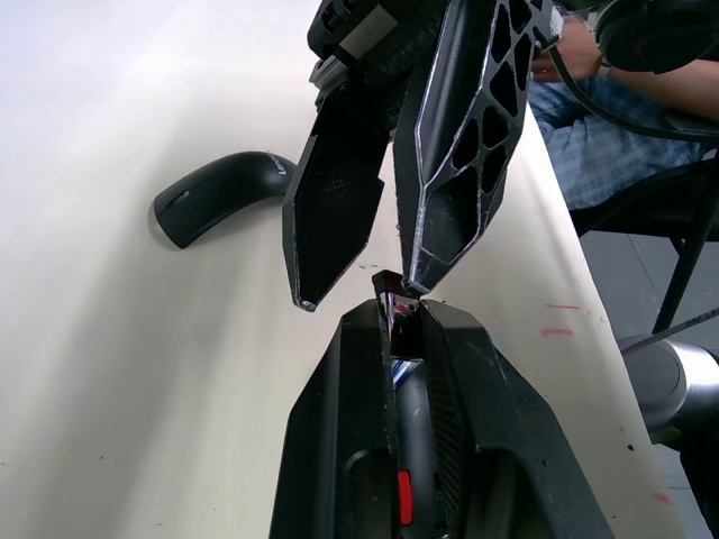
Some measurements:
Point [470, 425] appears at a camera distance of 0.061 m.
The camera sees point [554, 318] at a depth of 0.272 m.
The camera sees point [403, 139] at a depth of 0.086 m.
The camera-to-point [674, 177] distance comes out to 0.815 m.
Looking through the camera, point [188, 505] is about 0.198 m away.
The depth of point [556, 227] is 0.322 m.
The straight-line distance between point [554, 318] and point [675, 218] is 0.787 m.
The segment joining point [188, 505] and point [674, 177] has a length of 0.949 m.
